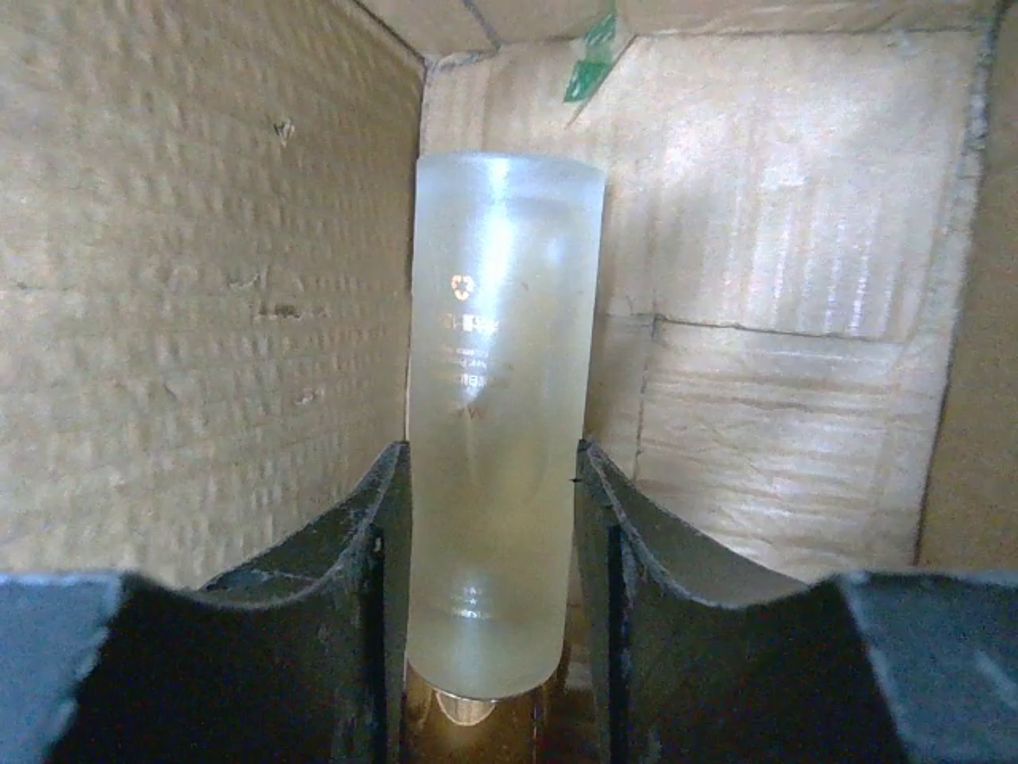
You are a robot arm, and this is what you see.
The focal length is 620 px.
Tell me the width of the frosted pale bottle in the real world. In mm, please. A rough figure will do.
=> 41
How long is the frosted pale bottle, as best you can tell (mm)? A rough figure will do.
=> 124
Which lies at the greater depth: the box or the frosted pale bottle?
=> box
